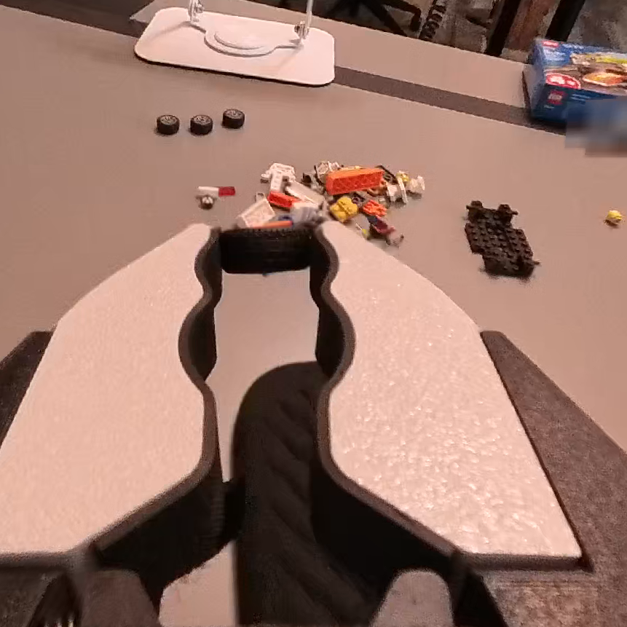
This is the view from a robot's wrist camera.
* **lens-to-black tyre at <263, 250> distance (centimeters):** 13
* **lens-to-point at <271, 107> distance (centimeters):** 59
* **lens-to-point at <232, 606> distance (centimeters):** 27
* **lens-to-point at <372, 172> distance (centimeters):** 48
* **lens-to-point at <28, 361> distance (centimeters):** 9
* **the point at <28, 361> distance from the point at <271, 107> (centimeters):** 55
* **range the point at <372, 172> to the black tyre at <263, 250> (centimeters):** 38
